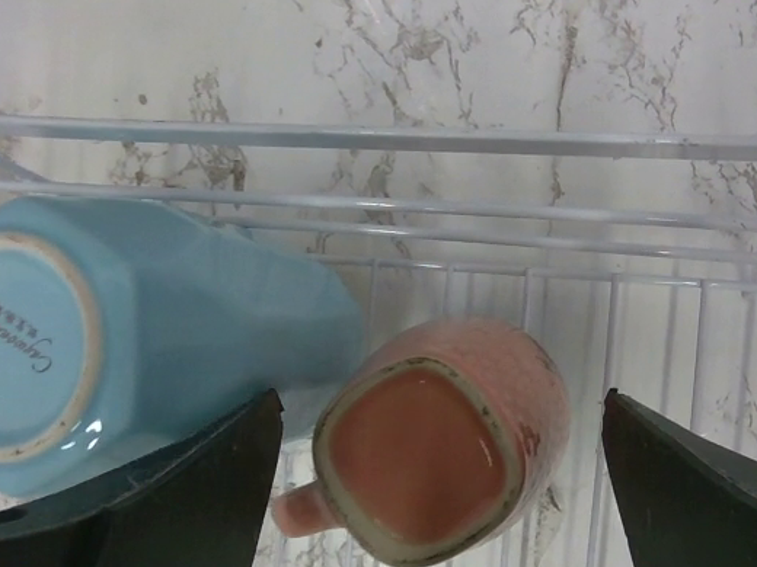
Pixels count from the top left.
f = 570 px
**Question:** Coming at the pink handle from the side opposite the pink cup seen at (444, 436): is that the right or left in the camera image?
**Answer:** left

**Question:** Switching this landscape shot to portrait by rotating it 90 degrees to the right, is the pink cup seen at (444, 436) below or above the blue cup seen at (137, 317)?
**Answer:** below

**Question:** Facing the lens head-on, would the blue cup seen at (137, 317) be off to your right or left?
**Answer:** right

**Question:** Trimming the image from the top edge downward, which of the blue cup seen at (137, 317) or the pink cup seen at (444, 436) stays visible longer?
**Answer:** the pink cup

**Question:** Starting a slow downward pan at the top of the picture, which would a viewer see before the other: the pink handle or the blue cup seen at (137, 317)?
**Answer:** the blue cup

